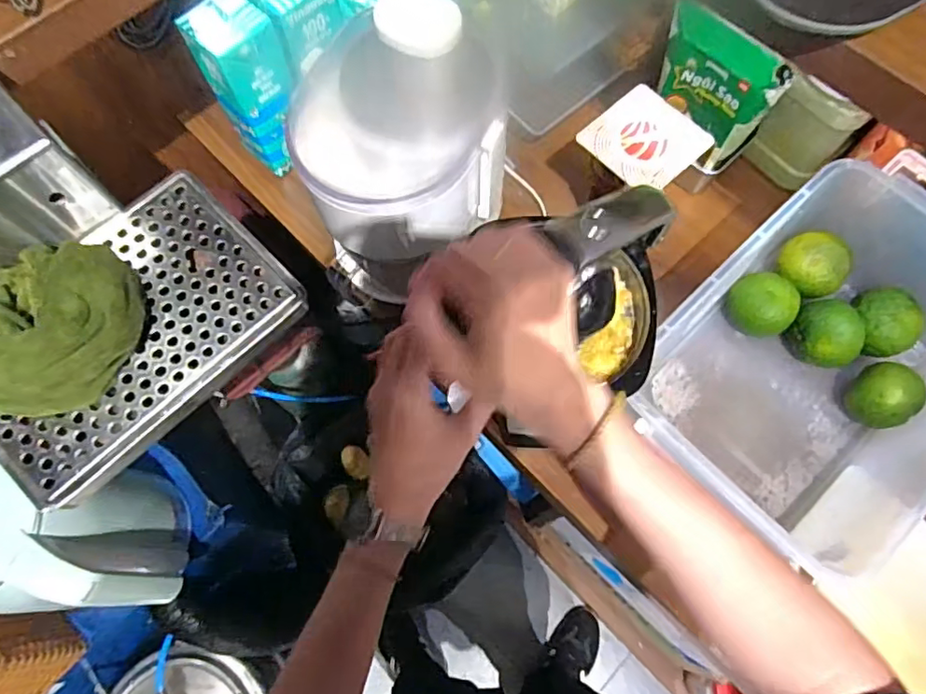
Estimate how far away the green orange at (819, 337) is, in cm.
63.1
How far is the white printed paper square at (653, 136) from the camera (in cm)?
57.8
